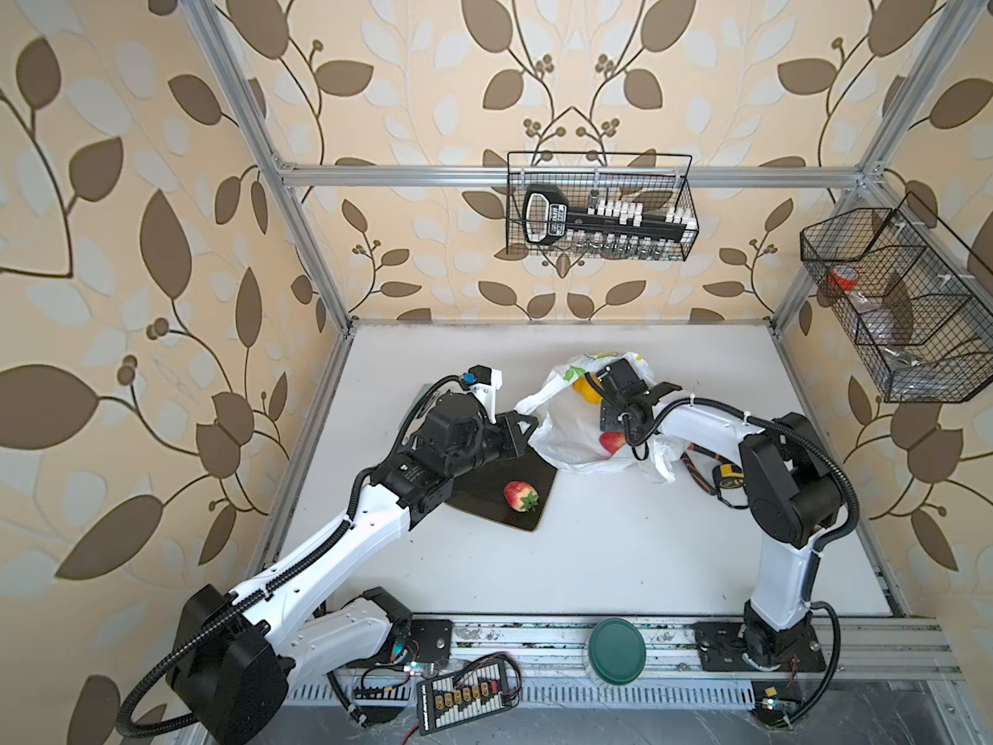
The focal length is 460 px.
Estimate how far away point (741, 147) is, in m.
0.905
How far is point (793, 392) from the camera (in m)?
1.088
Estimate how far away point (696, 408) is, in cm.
64.0
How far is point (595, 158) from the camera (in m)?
0.925
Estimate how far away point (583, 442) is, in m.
1.013
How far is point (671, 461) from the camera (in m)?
0.748
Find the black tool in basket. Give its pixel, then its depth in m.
(547, 218), 0.862 m
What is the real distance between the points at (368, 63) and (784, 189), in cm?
85.6
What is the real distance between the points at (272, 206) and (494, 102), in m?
0.514
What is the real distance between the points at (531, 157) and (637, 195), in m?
0.238
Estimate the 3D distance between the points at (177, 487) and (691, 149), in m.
1.085
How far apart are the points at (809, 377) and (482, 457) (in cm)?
94.0
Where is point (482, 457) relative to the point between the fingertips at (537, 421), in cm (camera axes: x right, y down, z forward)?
-7.9, 3.7, -11.6
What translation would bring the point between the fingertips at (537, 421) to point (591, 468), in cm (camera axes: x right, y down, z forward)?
10.4, 10.0, 10.1
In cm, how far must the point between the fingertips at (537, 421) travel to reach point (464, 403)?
20.1
